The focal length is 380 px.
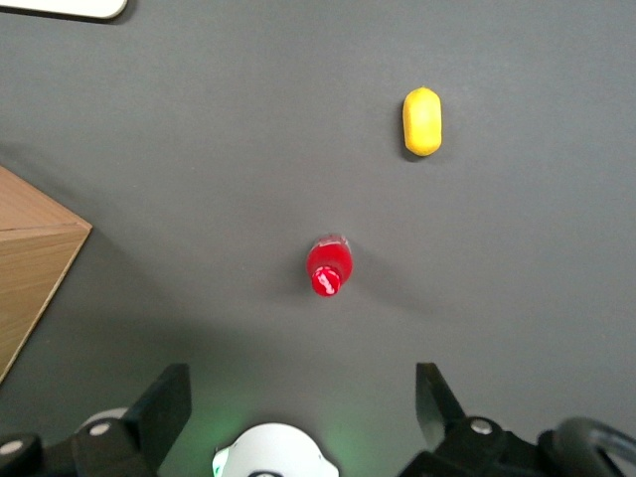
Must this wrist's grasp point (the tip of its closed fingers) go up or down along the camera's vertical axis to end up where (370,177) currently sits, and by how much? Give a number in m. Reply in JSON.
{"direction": "up", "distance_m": 0.137}

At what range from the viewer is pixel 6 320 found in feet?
1.586

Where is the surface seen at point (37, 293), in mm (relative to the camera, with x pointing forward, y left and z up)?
(510, 385, -74)

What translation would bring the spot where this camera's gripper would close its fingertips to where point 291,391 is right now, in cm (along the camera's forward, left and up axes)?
(41.2, 3.7, -17.3)

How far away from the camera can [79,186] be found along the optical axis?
1.759ft

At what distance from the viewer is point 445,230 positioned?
0.527 m

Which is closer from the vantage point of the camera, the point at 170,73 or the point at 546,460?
the point at 546,460

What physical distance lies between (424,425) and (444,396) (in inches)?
0.82

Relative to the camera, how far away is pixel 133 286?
55.3cm

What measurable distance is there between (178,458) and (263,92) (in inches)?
22.05

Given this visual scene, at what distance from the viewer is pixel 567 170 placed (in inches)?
20.09

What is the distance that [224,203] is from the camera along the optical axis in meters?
0.532

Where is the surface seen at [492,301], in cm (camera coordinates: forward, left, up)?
(53.8, -23.9, -8.9)

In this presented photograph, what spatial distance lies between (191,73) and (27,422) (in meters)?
0.584

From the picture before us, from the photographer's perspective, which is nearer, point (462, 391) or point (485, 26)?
point (485, 26)

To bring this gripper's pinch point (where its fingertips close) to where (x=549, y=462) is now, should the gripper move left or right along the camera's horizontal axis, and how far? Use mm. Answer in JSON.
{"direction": "right", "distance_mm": 64}

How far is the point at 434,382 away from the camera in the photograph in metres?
0.118

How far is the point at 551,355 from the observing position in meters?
0.546

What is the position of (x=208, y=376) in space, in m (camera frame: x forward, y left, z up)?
(0.568, 0.171, -0.205)

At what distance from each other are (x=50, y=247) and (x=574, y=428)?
55.2 cm

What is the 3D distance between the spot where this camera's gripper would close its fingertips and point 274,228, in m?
0.390

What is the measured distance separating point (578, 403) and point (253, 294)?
499 millimetres

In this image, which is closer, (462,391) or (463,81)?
(463,81)

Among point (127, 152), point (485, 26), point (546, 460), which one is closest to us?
point (546, 460)

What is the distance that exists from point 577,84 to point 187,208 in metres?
0.548

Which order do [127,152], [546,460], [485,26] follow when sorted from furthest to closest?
[127,152], [485,26], [546,460]

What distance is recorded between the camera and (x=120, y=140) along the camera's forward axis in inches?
20.68
